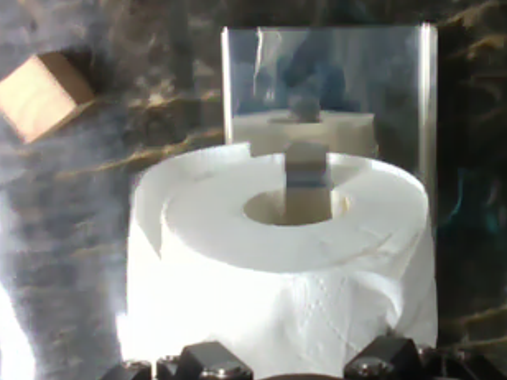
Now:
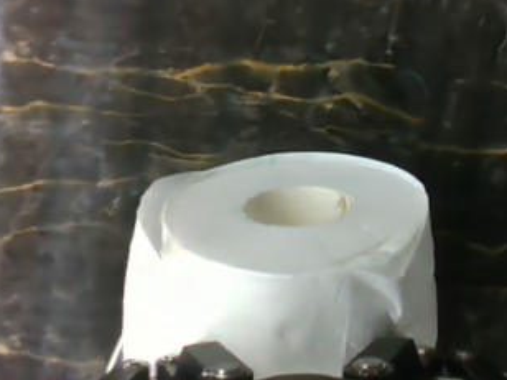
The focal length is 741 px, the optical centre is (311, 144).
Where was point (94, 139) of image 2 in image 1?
out of view
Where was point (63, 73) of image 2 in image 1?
out of view
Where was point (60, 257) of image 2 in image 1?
out of view
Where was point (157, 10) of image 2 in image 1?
out of view
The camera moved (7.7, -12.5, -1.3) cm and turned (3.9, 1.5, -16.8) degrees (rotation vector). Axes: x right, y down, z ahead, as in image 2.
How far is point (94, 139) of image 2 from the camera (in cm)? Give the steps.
Match in image 1: out of view, so can't triangulate
Depth ≈ 36.3 cm
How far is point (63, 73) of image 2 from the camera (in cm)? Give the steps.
Match in image 1: out of view, so can't triangulate
Depth ≈ 36.0 cm
